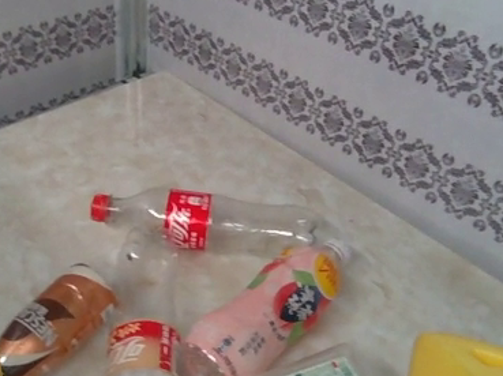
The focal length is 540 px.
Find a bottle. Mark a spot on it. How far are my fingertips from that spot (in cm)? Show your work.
Where the fingertips would meet: pixel (207, 359), depth: about 9.3 cm
Bottle: pixel (71, 308), depth: about 45.1 cm
Forward = object depth - fingertip depth = 45.1 - 9.3 = 35.8 cm
Right of the fingertips: about -11.2 cm
Down from the fingertips: about 9.3 cm
Straight-line distance = sqrt(forward^2 + right^2 + down^2) = sqrt(35.8^2 + (-11.2)^2 + 9.3^2) = 38.6 cm
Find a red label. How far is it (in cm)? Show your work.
Position in the image: (186, 222)
Edges: (186, 248), (189, 191)
Apparent size = sqrt((189 - 186)^2 + (248 - 191)^2) = 57 px
Actual size: about 6.0 cm
Distance from the camera = focal length * actual size / apparent size = 540 * 6.0 / 57 = 56.8 cm
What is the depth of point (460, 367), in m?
0.077
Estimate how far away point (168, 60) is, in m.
0.897
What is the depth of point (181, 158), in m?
0.722
